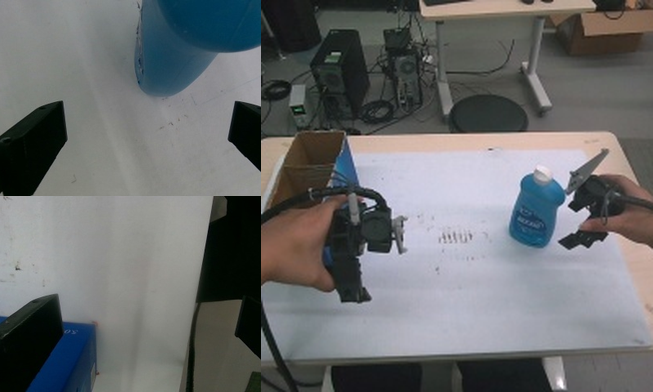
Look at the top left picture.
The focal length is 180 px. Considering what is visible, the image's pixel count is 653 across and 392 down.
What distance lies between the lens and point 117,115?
0.191 m

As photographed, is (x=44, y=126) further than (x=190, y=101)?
No

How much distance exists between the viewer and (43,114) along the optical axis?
0.260 ft

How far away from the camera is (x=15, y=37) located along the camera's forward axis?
204mm

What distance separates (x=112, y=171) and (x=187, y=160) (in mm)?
80

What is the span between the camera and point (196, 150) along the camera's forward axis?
0.605 feet

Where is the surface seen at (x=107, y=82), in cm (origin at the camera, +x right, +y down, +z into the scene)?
(-2.6, -1.8, 19.6)

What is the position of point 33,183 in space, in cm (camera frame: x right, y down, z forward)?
(-3.8, 3.3, 6.8)

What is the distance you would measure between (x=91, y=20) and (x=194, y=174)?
7.95 inches

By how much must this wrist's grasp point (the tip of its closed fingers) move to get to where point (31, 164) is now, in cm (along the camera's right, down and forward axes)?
(-4.7, 1.9, -4.5)

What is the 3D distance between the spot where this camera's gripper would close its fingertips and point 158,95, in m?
0.057

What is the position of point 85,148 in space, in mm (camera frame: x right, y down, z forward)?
(-48, 53, 189)

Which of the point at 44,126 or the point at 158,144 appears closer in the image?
the point at 44,126

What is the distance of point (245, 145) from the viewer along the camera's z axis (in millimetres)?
86

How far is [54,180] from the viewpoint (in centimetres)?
18.7

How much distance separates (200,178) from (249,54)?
144mm

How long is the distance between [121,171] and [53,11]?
196 mm

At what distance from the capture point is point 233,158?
182mm

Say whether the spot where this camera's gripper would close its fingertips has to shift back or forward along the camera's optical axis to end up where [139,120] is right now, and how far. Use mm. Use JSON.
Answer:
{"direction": "forward", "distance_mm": 77}

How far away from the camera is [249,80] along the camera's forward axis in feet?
0.625

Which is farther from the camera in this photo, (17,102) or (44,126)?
(17,102)

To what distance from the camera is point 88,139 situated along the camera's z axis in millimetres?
190

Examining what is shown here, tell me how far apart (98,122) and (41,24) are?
0.132 m

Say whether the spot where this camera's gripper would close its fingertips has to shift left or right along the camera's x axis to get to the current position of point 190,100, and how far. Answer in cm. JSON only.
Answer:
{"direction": "right", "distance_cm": 5.5}

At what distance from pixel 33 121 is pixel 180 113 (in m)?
0.149
